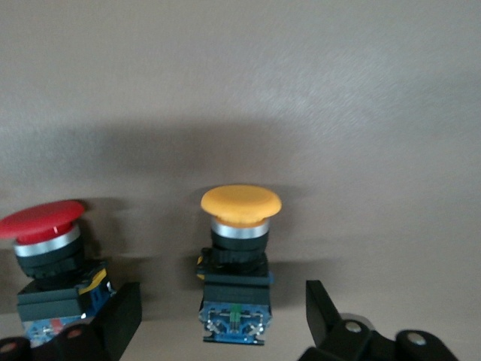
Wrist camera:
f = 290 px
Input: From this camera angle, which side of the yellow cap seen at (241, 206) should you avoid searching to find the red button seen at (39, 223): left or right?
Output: right
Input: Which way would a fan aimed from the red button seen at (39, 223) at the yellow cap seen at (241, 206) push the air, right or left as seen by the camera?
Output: right
